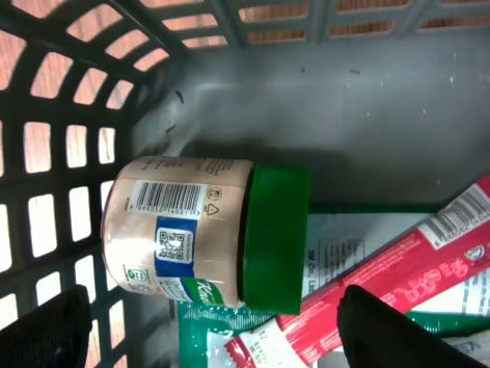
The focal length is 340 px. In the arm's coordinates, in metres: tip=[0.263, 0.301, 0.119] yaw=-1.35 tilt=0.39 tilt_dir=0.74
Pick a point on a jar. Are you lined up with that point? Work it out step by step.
Jar: at (205, 218)
Where the gripper would land: (228, 263)
Offset right in the picture ≈ -0.010 m
Offset up in the picture ≈ 0.017 m
Picture right, in the arm's axes = (cos(yaw), sin(yaw)) = (cos(-1.35), sin(-1.35)) = (0.219, -0.976)
Picture up, in the arm's axes = (-sin(yaw), cos(yaw)) = (0.976, 0.219)
Move = offset right × picture right + offset up × picture up = -0.010 × (0.219, -0.976) + 0.017 × (0.976, 0.219) = (0.014, 0.013) m
New position = tip + move = (0.263, 0.301) + (0.014, 0.013) = (0.277, 0.314) m
Distance to move = √(0.014² + 0.013²) = 0.019 m
Lined up (within 0.02 m)? 0.019 < 0.02, so yes
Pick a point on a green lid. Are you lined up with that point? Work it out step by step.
Green lid: at (276, 225)
Where the gripper would land: (228, 263)
Offset right in the picture ≈ 0.018 m
Offset up in the picture ≈ 0.015 m
Picture right, in the arm's axes = (cos(yaw), sin(yaw)) = (cos(-1.35), sin(-1.35)) = (0.219, -0.976)
Picture up, in the arm's axes = (-sin(yaw), cos(yaw)) = (0.976, 0.219)
Move = offset right × picture right + offset up × picture up = 0.018 × (0.219, -0.976) + 0.015 × (0.976, 0.219) = (0.019, -0.014) m
New position = tip + move = (0.263, 0.301) + (0.019, -0.014) = (0.282, 0.287) m
Distance to move = √(0.019² + (-0.014)²) = 0.024 m
Lined up (within 0.02 m)? 0.024 ≥ 0.02, so no
